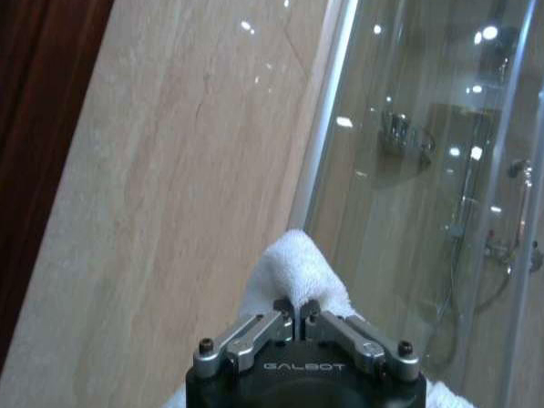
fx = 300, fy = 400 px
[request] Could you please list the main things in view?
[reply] A gripper holding a white cloth, a beige wall, a glass shower enclosure with shower fittings, and a dark reddish-brown surface are in view.
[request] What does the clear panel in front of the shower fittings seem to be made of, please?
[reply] Apparently clear glass.
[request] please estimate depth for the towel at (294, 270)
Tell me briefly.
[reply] Looks like 0.19m.
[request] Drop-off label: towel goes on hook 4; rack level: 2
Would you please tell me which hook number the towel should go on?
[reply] The towel should go on hook 4.
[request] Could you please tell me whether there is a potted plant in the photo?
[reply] No, there isn't.
